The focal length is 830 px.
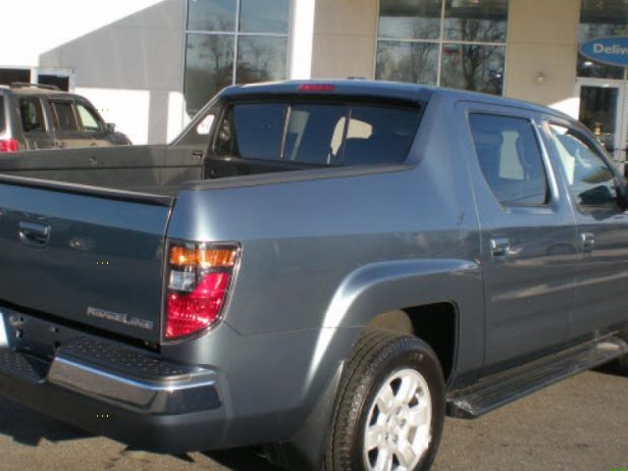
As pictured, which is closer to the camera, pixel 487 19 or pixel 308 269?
pixel 308 269

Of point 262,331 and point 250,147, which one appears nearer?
point 262,331

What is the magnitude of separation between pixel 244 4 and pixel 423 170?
14.9 meters

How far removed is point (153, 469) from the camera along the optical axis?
402 centimetres

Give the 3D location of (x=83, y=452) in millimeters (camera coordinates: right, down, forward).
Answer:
(-1153, 1080, 4164)

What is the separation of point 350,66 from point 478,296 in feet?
43.3

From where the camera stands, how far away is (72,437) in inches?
171

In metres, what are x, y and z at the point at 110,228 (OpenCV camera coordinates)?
(-0.78, -0.03, 3.16)

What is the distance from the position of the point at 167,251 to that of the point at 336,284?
710 mm

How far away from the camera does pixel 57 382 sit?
3151 millimetres

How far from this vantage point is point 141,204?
3123 millimetres

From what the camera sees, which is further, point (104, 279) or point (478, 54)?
point (478, 54)

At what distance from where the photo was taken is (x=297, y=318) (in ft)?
10.4

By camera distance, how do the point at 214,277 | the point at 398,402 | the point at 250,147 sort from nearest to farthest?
the point at 214,277 < the point at 398,402 < the point at 250,147

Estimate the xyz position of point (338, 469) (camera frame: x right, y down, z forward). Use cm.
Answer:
(10, 95, 342)

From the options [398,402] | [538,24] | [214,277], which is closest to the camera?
[214,277]

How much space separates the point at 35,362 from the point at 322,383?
46.4 inches

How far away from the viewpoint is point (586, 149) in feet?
17.5

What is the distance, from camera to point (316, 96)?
4.60m

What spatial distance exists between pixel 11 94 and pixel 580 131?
26.9 feet

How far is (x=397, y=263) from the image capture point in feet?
11.7

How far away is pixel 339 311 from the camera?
10.8ft

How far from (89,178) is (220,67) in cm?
1396
